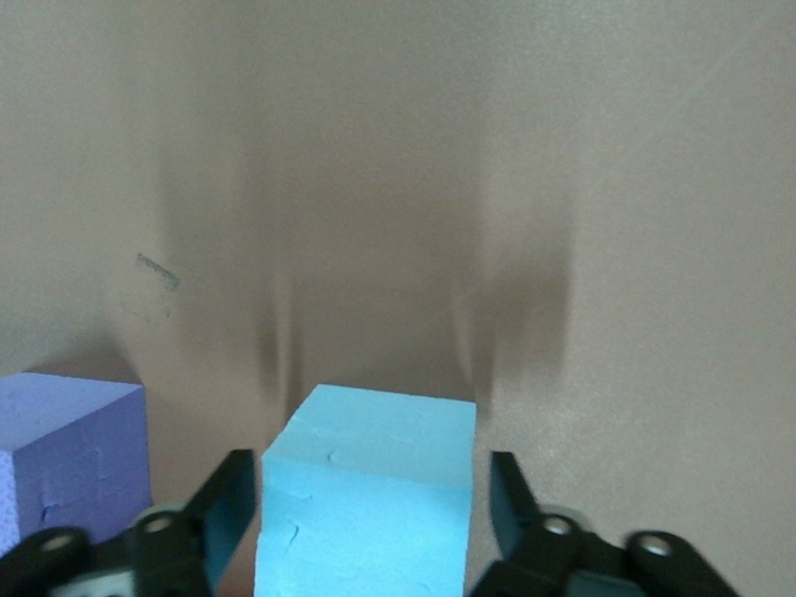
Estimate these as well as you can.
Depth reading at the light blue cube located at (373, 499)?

~12.9 centimeters

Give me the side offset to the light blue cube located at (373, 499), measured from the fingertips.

right by 0.3 centimeters

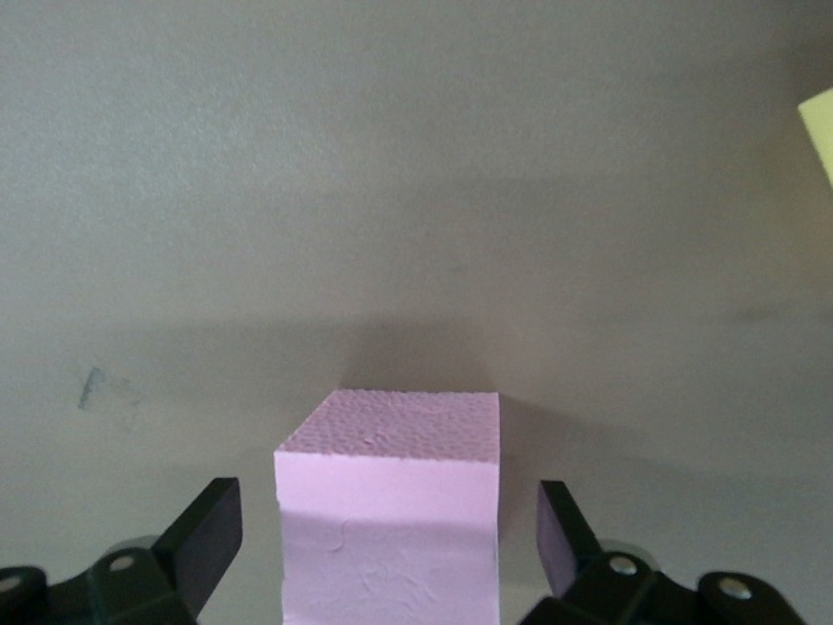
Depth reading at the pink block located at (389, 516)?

~12.2 centimeters

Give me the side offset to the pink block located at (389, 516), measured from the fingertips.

right by 0.3 centimeters

